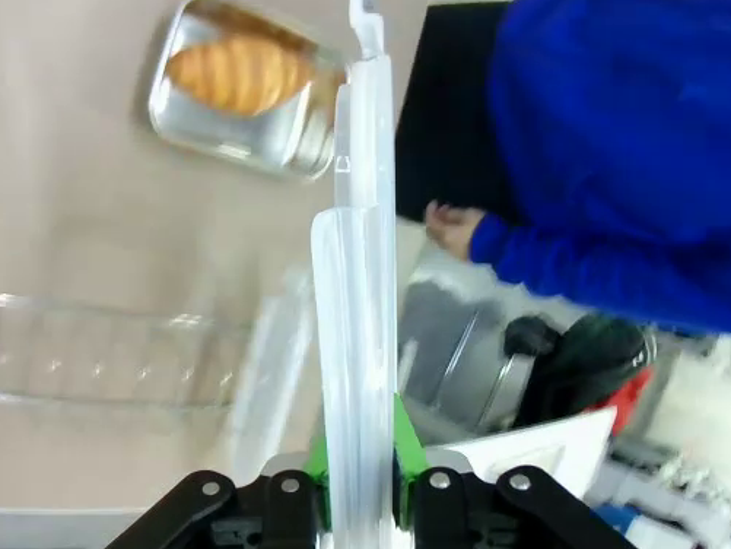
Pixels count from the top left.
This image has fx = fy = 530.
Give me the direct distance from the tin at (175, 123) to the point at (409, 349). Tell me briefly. The point at (409, 349) lies at a distance from the tin at (175, 123) of about 1740 millimetres.
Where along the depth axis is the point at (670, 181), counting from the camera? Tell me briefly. In this image, the depth of the point at (670, 181) is roughly 467 millimetres.
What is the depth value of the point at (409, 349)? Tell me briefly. Relative to the camera, the point at (409, 349) sits at a depth of 2086 millimetres.
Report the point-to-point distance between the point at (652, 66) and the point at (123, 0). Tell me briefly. A string stretched from the point at (652, 66) to the point at (123, 0) would measure 512 millimetres.
